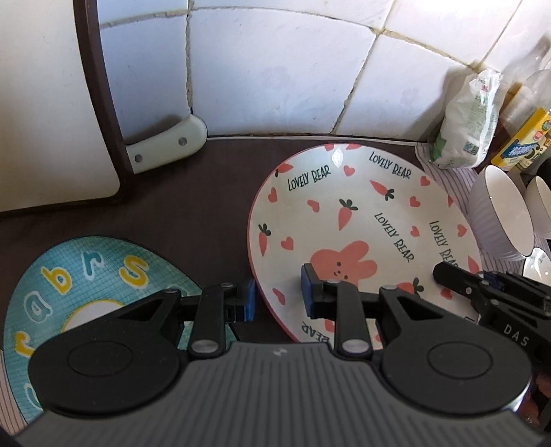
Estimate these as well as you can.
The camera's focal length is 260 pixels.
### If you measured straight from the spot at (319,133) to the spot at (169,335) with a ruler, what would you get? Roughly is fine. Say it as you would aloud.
twenty-five centimetres

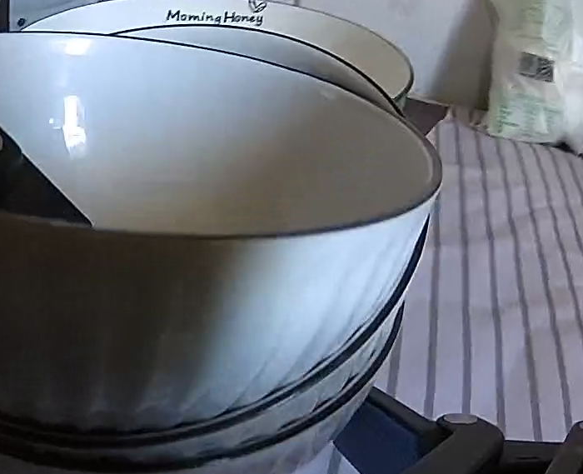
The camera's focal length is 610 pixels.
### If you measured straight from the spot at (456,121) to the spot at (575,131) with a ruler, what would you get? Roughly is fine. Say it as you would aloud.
eight centimetres

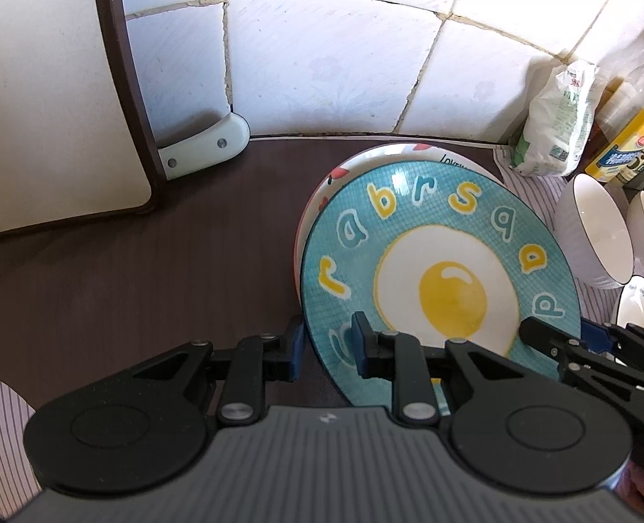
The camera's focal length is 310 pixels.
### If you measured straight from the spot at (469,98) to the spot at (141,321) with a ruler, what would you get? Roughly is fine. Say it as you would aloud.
thirty-three centimetres

